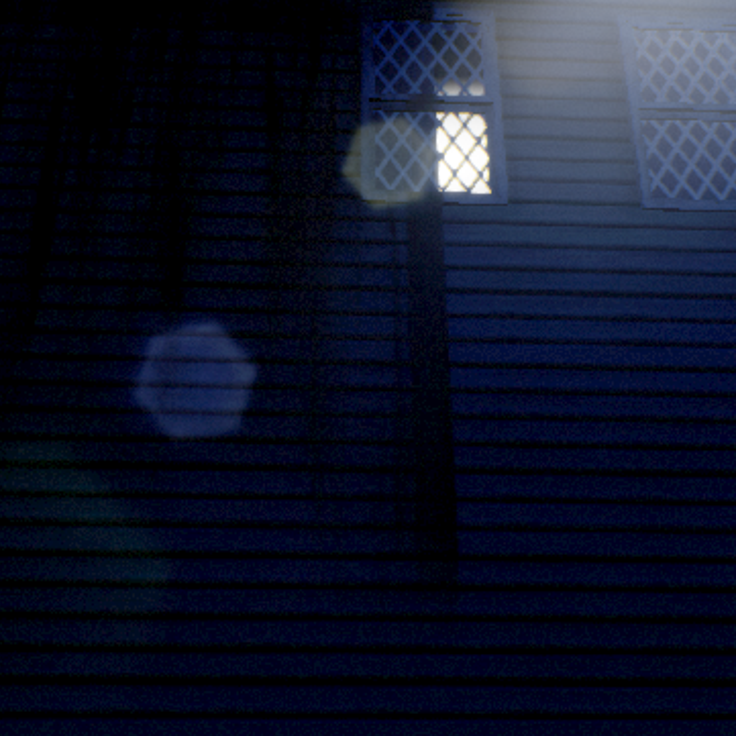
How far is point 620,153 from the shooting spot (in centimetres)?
478

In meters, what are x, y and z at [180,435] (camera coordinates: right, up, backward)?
(-1.20, -0.40, -4.15)

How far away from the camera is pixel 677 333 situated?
15.3 ft

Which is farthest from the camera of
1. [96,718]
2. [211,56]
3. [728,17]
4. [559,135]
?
[728,17]

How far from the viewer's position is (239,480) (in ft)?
13.7

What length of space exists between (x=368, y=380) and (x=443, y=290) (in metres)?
0.81

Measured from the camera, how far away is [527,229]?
462 centimetres

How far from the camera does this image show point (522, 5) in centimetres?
483

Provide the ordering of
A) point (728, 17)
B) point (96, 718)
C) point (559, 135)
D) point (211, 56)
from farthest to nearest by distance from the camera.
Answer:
point (728, 17) > point (559, 135) > point (211, 56) > point (96, 718)

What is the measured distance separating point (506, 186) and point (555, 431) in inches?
66.4

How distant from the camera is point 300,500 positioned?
4.21 metres

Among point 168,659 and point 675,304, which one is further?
point 675,304

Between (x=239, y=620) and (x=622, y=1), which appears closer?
(x=239, y=620)

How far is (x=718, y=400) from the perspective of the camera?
15.3 ft

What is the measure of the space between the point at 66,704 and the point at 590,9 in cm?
591

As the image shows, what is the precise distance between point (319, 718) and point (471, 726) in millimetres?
877

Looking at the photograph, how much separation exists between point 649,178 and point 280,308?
317 centimetres

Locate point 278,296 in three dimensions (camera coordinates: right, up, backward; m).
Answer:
(-0.61, 0.50, -4.33)

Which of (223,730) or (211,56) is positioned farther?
(211,56)

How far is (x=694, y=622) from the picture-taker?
446 centimetres

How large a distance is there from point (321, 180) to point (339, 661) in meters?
3.02

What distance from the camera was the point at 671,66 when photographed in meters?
5.38

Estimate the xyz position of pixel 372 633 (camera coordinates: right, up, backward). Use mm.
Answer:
(-5, -1513, -4194)
